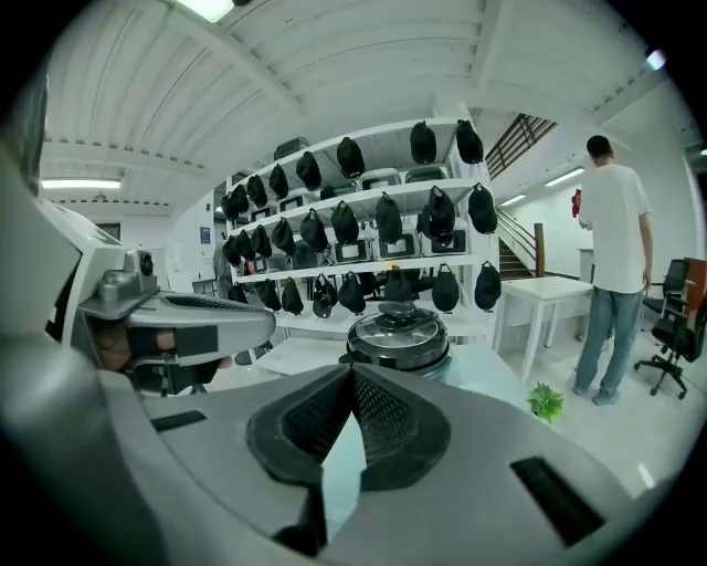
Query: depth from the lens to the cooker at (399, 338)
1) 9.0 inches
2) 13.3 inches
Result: 2) 13.3 inches
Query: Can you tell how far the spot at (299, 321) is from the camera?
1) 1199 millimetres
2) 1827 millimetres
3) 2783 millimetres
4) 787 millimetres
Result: 1) 1199 millimetres
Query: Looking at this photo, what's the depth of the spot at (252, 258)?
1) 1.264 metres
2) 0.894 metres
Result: 1) 1.264 metres
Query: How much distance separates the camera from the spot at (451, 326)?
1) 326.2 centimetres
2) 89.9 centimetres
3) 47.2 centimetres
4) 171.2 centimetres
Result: 2) 89.9 centimetres
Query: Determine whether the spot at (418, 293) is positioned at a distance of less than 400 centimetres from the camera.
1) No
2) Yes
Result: 2) Yes
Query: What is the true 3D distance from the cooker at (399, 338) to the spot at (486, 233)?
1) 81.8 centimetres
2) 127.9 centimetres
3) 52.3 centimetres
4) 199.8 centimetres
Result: 1) 81.8 centimetres
